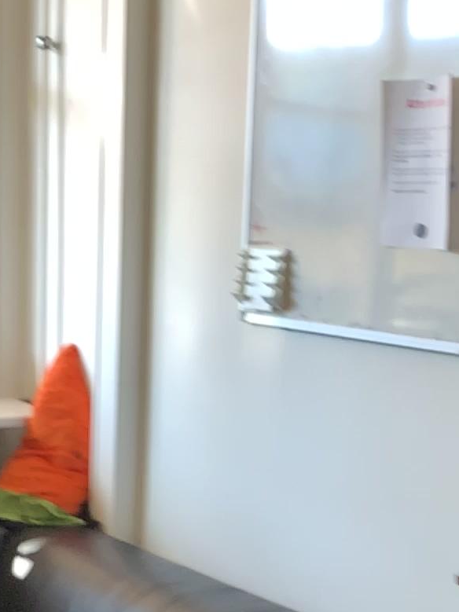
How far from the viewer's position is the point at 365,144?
2.43 m

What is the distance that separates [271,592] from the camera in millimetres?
2705

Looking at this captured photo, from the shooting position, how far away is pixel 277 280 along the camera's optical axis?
105 inches

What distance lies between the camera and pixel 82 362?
3.33 m

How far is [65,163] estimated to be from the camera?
353 centimetres

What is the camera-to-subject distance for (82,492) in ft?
10.7

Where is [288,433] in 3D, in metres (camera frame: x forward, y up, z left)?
(2.64, -0.27, -0.12)

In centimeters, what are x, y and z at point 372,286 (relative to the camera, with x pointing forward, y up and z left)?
(241, 4, -27)

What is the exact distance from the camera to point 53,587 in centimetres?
286

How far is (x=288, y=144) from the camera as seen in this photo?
2.64 m

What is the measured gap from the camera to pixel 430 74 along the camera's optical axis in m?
2.28
